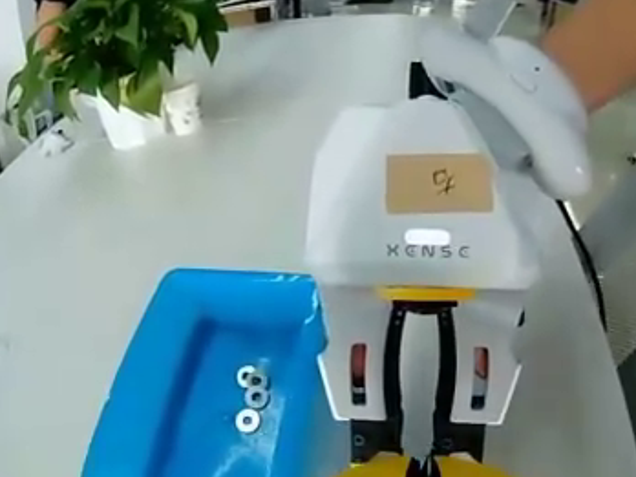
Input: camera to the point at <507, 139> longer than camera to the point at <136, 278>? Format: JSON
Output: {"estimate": false}
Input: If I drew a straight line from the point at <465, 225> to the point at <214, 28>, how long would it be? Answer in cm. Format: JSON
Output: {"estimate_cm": 61.9}
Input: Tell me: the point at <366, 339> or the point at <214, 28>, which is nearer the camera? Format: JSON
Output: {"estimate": "point at <366, 339>"}
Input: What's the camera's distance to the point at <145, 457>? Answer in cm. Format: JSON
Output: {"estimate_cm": 20.4}
